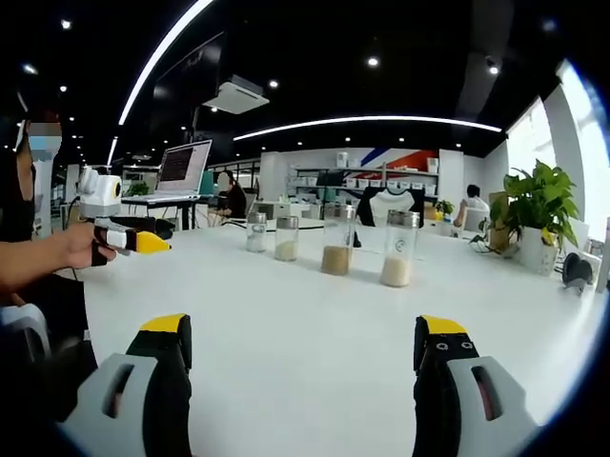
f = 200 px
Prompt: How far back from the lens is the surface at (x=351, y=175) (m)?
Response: 5.270 m.

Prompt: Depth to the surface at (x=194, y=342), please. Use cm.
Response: 13.9 cm.

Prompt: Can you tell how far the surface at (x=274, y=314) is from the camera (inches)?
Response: 8.2 in.

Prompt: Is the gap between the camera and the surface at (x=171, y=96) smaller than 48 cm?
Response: No.

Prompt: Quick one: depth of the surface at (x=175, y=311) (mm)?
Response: 177 mm.

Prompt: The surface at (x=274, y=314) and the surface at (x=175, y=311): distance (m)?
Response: 0.115 m.

